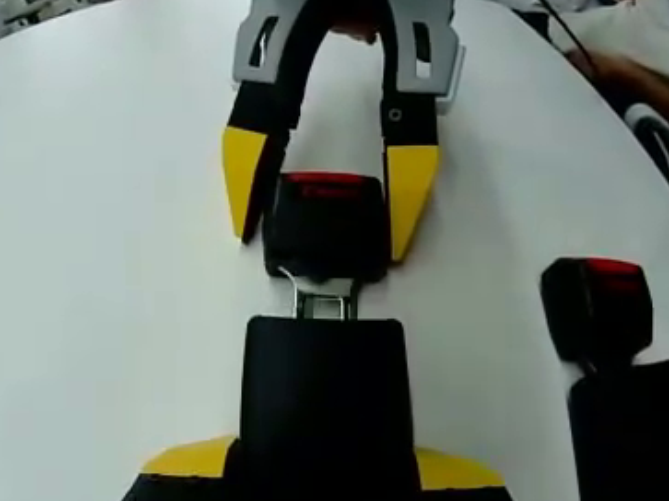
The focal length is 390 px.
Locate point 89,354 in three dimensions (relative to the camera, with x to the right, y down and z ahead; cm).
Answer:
(-10.0, 4.2, 13.4)

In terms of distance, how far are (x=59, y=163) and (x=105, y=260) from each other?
4.19 inches

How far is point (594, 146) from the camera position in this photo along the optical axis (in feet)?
0.827

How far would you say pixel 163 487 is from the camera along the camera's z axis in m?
0.073

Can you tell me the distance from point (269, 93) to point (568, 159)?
0.677 feet

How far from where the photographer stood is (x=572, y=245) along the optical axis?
18.5 cm

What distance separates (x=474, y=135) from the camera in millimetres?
238

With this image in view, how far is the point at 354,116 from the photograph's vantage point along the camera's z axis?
0.240m

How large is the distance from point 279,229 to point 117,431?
0.331ft

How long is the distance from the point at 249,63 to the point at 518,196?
159mm

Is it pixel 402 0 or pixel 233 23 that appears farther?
pixel 233 23

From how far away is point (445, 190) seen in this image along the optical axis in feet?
0.664

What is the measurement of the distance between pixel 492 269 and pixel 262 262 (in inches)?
4.13

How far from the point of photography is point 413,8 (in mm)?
146

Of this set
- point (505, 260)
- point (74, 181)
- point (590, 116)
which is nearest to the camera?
point (505, 260)

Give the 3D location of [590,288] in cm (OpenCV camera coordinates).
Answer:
(10.6, 1.4, 13.6)

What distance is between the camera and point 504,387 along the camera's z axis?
137mm

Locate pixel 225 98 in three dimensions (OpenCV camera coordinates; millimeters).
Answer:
(-74, -107, 250)

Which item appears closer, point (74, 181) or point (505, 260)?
point (505, 260)

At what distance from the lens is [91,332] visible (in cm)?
14.0

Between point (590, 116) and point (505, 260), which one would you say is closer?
point (505, 260)

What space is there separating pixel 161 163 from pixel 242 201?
3.03 inches

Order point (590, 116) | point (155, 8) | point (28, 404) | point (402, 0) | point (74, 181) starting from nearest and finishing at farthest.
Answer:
point (28, 404)
point (402, 0)
point (74, 181)
point (590, 116)
point (155, 8)
